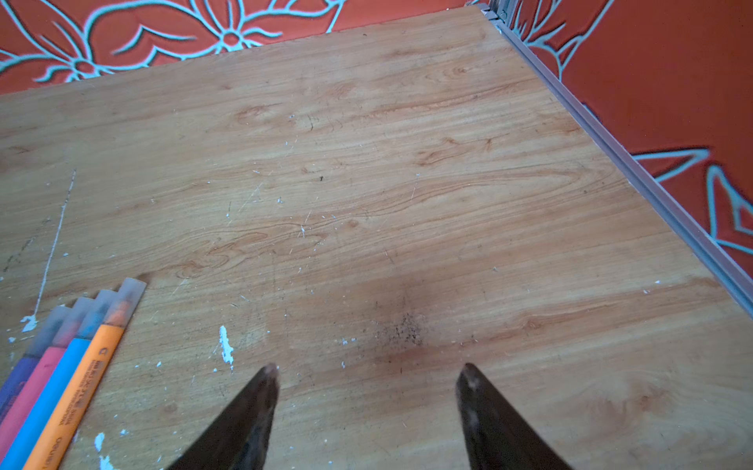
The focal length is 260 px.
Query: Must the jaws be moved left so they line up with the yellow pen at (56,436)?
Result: Yes.
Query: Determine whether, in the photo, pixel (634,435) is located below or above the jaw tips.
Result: Below.
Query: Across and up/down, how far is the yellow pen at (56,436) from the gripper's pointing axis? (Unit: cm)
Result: left: 19.9; down: 10.2
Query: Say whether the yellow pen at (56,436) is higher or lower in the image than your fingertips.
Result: Lower.
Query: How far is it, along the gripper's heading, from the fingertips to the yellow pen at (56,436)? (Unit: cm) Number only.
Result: 3.5
